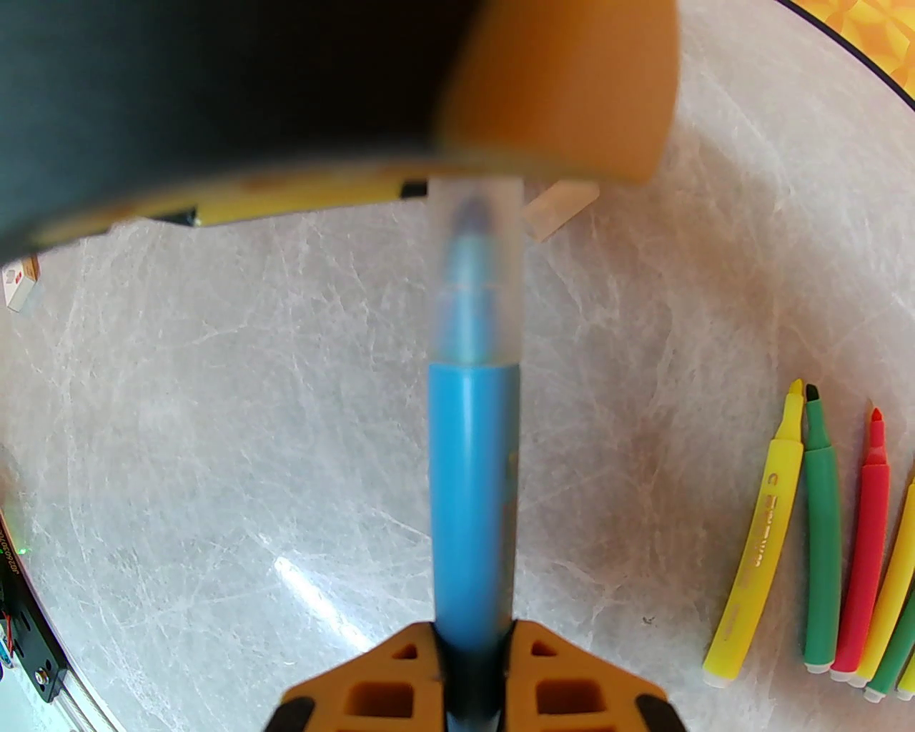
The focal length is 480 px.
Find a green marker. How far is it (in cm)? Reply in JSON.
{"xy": [820, 471], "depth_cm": 14.3}
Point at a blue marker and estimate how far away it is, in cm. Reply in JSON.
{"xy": [475, 372], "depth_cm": 6.9}
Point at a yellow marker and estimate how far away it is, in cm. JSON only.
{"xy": [745, 606], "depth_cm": 13.7}
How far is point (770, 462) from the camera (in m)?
0.151
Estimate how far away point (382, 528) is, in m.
0.170
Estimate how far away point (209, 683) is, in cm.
16.4
